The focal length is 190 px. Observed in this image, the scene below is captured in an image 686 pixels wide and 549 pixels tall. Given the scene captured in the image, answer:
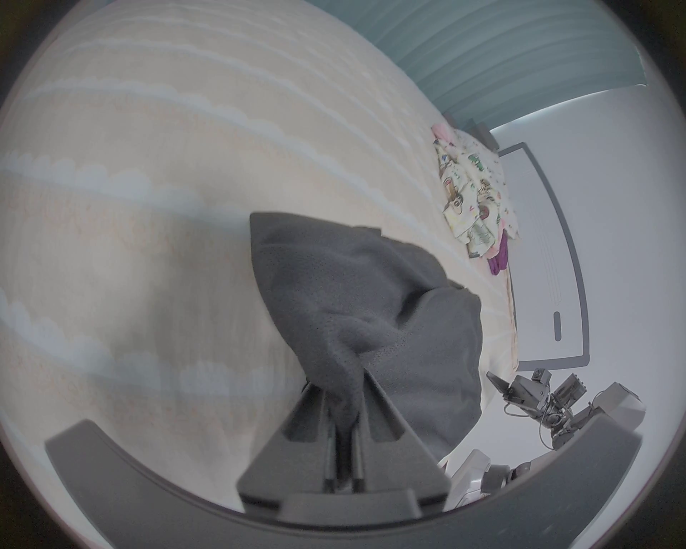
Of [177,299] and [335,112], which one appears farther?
[335,112]

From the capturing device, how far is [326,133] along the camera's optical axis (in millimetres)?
141

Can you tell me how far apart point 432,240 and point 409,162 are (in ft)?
0.40

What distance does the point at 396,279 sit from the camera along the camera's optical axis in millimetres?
144

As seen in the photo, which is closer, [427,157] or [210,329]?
[210,329]

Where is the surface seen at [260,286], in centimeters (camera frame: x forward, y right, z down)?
(8.8, -4.1, 0.6)

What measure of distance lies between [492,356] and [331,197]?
562 millimetres

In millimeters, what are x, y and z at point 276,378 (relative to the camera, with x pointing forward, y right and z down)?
(84, -33, 53)

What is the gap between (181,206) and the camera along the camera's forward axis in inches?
2.69

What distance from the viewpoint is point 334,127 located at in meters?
0.15

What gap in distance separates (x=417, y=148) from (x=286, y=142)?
285 millimetres

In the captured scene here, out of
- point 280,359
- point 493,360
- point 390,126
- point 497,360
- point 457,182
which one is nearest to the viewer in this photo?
point 280,359

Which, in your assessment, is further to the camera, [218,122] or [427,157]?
[427,157]

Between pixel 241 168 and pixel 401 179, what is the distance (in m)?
0.19

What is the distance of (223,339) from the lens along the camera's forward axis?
0.238 ft

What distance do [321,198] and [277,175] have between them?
34 millimetres

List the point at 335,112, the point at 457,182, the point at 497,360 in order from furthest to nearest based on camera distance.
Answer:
the point at 497,360
the point at 457,182
the point at 335,112

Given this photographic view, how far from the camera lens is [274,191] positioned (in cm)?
10.2

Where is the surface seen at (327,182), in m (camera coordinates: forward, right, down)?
(0.131, -0.011, -0.069)

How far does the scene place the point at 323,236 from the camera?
10.7 cm

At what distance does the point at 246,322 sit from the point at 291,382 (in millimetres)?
40

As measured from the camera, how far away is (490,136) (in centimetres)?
101.1

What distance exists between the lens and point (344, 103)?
17.1 cm
